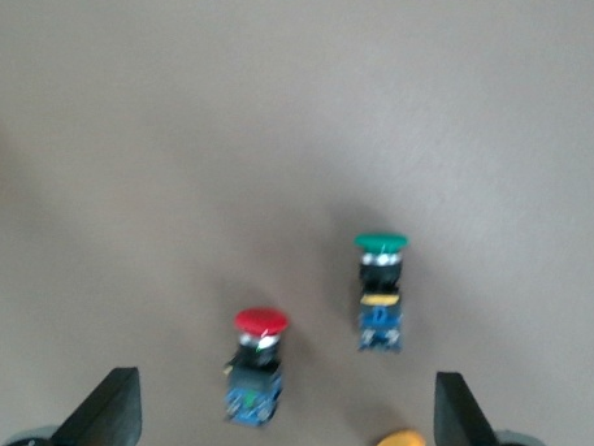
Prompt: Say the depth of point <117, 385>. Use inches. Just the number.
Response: 5.5

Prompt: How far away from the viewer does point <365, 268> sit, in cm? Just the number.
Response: 34.7

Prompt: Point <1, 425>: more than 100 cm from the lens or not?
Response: Nope.

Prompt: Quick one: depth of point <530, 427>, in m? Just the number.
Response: 0.356

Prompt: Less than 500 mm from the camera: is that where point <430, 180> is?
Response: Yep.

